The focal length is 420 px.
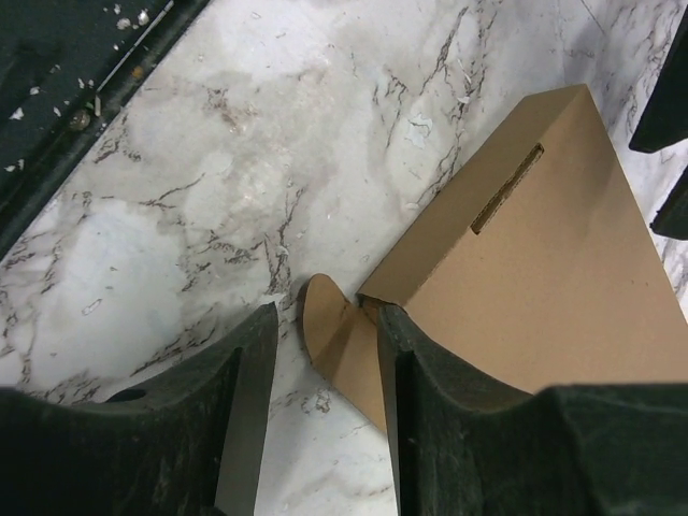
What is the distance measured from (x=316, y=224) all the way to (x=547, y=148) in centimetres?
9.5

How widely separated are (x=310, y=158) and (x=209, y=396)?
0.102 metres

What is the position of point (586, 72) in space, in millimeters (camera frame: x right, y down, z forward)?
(130, -102, 227)

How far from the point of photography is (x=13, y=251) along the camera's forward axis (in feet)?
0.383

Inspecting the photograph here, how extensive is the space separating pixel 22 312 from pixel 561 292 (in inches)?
7.56

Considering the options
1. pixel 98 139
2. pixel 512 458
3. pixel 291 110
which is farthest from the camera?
pixel 291 110

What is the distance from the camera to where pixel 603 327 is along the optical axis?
7.74 inches

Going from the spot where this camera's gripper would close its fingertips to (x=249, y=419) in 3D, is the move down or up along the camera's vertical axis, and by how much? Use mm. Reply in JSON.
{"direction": "down", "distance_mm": 19}

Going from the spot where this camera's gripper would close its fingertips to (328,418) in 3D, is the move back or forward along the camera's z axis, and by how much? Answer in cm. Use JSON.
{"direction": "forward", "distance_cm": 2.1}

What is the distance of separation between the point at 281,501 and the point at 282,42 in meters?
0.171

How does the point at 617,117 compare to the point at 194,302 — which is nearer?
the point at 194,302

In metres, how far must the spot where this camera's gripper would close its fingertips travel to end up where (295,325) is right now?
0.018

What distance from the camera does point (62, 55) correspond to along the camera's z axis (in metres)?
0.118

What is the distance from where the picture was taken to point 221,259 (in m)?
0.144

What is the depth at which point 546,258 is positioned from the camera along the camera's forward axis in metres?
0.170

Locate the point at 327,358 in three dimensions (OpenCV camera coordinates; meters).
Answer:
(-0.007, 0.038, 0.163)

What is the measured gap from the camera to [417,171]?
18.0 centimetres

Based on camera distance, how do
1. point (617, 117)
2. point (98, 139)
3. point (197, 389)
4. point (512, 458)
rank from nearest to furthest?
1. point (512, 458)
2. point (197, 389)
3. point (98, 139)
4. point (617, 117)

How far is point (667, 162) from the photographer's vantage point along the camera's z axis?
275 millimetres

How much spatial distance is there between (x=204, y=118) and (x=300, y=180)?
3.8 centimetres

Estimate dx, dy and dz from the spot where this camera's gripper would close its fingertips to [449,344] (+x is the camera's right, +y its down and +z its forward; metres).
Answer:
(0.045, 0.013, 0.005)

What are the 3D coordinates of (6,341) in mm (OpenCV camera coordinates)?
(-96, 23, 118)

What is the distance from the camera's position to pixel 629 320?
0.680ft

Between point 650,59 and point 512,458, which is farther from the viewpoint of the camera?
point 650,59

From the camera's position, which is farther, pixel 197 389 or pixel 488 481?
pixel 197 389

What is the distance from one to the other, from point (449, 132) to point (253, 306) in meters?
0.113

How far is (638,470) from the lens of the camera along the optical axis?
0.030 m
